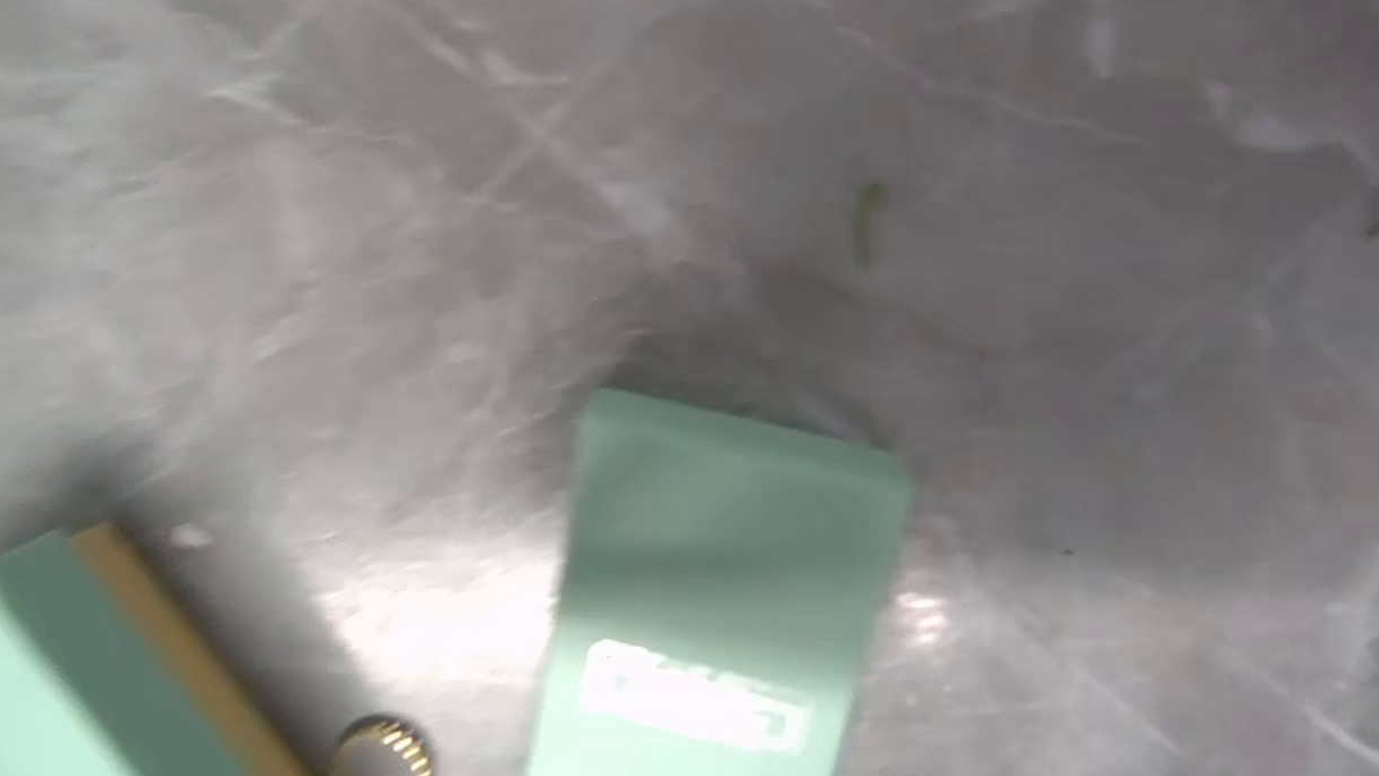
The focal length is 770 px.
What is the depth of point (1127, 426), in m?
0.125
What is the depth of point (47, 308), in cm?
14.1
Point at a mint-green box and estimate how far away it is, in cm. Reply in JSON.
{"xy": [711, 668], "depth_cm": 12.4}
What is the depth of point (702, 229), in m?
0.126
